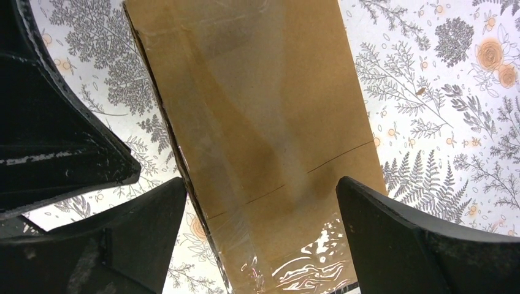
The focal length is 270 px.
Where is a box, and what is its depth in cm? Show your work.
Pixel: (248, 58)
Opposite edges: (177, 159), (364, 110)
Size in the image = sqrt((364 - 177)**2 + (159 - 110)**2) = 193 px
True size ~ 11.1 cm
Distance = focal length * true size / size in the image = 270 * 11.1 / 193 = 15.5 cm
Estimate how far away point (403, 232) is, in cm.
8.0
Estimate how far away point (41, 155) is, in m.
0.111
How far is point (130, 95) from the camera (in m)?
0.281
